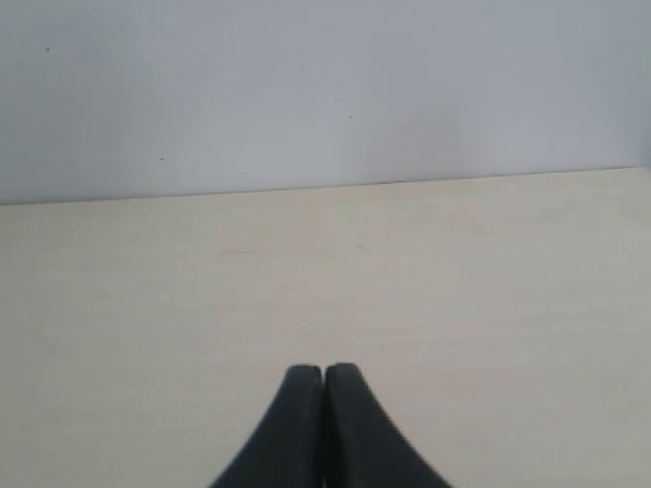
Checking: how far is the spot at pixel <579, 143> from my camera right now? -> 0.676 m
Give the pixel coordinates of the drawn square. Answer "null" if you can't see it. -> null
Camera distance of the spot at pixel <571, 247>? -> 0.555 m
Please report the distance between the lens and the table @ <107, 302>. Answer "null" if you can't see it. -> 0.505 m
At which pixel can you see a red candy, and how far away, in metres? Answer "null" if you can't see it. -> null
